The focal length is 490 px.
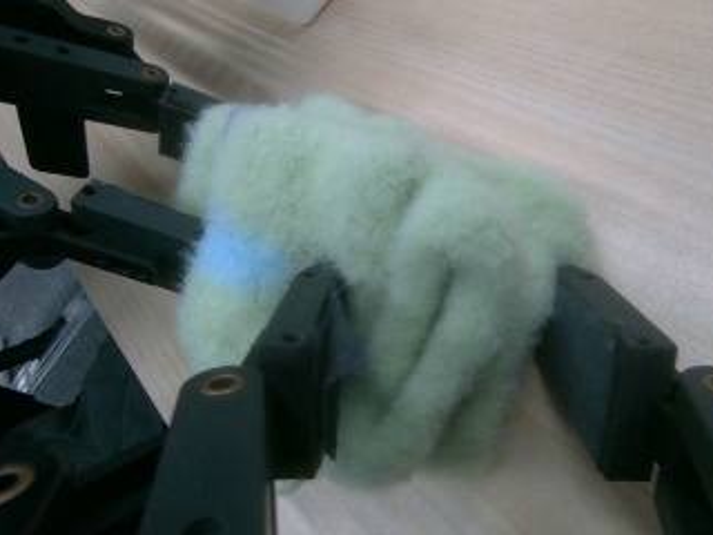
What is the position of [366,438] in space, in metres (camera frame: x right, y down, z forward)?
(0.002, 0.030, 0.086)

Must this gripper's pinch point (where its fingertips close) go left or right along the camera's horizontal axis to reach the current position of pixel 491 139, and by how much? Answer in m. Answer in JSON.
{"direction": "right", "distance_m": 0.020}

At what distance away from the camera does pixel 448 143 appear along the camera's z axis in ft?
0.46

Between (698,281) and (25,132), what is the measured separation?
21.1 centimetres

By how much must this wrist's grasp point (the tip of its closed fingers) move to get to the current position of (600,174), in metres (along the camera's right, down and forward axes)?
(0.041, -0.029, 0.002)

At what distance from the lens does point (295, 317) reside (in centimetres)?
7.5

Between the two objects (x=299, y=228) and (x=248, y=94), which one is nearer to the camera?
(x=299, y=228)

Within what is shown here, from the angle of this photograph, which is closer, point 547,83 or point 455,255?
point 455,255

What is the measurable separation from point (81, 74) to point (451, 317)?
0.13 meters

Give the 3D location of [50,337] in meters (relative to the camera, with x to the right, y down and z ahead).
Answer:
(-0.806, 0.186, 1.348)

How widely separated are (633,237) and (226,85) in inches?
6.93

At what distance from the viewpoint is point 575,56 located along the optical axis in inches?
5.09

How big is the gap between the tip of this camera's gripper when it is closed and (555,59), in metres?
0.08

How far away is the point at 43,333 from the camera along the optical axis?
1.34 meters

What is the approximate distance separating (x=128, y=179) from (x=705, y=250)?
0.22 m

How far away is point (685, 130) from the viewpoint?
0.350ft

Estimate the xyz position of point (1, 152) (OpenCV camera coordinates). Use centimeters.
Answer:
(-21.4, -7.0, 31.1)

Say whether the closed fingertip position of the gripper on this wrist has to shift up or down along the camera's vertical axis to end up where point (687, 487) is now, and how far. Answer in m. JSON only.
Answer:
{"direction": "down", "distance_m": 0.022}

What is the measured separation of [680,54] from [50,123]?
197 mm

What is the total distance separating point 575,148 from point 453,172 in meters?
0.05

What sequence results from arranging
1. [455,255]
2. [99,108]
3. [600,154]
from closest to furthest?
[455,255]
[600,154]
[99,108]

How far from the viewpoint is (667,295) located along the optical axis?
96 mm

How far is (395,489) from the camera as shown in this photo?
11.2cm

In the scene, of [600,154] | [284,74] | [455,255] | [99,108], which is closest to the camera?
[455,255]

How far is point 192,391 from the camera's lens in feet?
0.21

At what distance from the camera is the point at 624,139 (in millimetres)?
114

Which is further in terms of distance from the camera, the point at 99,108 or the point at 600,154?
the point at 99,108
